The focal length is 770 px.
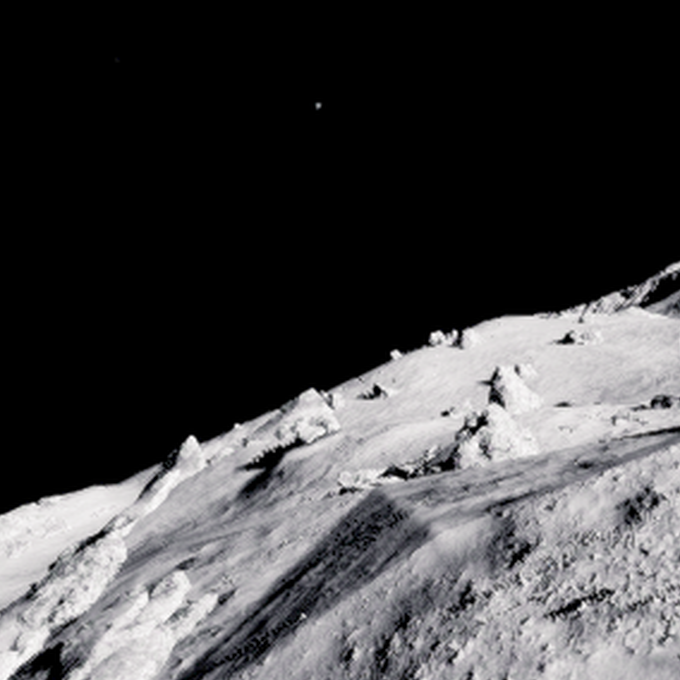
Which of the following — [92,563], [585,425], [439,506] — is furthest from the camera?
[585,425]

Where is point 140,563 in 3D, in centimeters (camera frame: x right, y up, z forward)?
(-343, -383, 1398)

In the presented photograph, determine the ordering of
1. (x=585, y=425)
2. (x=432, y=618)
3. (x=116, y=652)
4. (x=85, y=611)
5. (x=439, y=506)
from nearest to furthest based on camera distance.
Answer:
(x=432, y=618) < (x=116, y=652) < (x=439, y=506) < (x=85, y=611) < (x=585, y=425)

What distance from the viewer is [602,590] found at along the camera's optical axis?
18.0 ft

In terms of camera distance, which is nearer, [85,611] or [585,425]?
[85,611]

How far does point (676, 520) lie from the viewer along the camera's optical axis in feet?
19.8

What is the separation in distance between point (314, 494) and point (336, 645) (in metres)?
64.1

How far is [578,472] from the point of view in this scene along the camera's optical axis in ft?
31.3

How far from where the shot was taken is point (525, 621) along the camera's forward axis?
17.9 ft

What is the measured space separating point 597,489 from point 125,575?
844 cm

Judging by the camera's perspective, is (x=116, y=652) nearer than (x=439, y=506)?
Yes

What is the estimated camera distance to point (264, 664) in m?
6.87

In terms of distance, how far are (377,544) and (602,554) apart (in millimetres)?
3107

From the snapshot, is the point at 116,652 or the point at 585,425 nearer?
the point at 116,652

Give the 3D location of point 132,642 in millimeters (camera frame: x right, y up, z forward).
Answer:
(-2020, -2959, 8051)

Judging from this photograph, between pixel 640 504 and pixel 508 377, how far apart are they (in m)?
36.3

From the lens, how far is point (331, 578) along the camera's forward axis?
27.5 feet

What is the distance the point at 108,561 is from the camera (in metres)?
11.9

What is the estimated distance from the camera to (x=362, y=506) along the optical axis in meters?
12.0

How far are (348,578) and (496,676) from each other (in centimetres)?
292

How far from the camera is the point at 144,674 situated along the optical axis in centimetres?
754

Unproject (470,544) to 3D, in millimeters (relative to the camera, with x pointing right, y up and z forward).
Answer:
(1140, -1731, 6756)

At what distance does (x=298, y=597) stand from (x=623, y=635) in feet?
14.1
